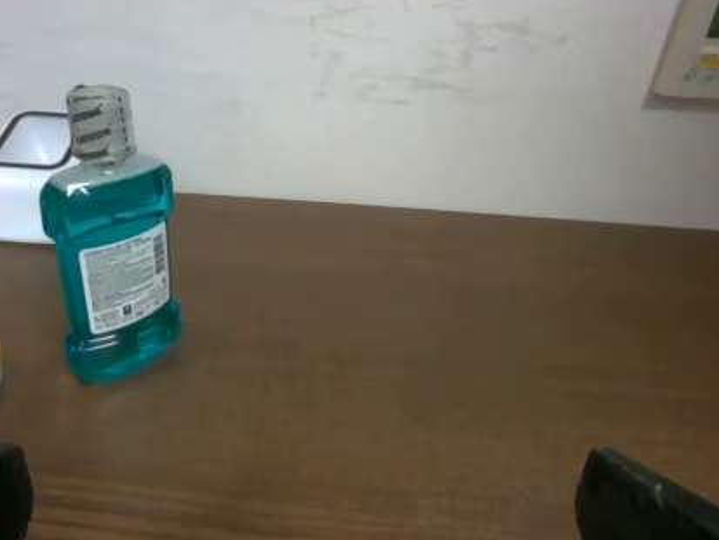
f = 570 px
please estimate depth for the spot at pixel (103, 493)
10.8 inches

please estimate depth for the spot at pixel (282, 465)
12.0 inches

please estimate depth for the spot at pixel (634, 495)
3.3 inches

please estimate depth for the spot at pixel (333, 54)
22.3 inches

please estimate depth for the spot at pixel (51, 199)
10.9 inches

